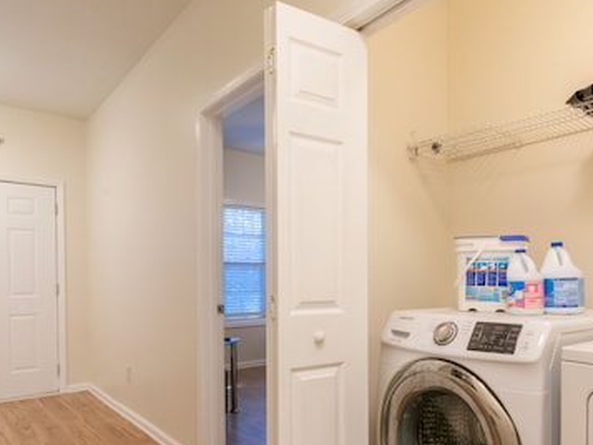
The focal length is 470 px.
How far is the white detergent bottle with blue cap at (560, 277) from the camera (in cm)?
164.8
